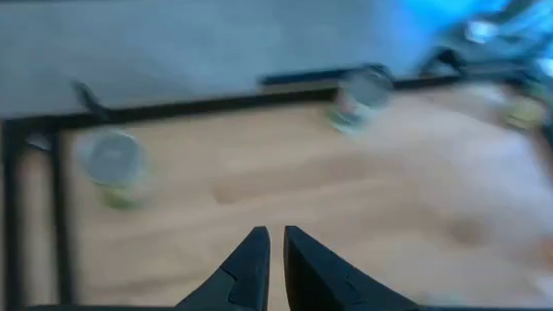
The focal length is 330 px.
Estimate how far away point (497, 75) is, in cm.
64.8
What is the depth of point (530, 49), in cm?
67.2
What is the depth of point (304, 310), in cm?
7.8
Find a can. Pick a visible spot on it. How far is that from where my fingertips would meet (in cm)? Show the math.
Where the fingertips would meet: at (272, 241), depth ~ 11.0 cm
Can: at (112, 156), depth ~ 35.8 cm
Ahead = object depth - fingertip depth = 35.8 - 11.0 = 24.8 cm
Right of the fingertips ~ -15.2 cm
Down from the fingertips ~ -4.9 cm
Total distance = sqrt(ahead**2 + right**2 + down**2) = sqrt(24.8**2 + (-15.2)**2 + (-4.9)**2) = 29.5 cm
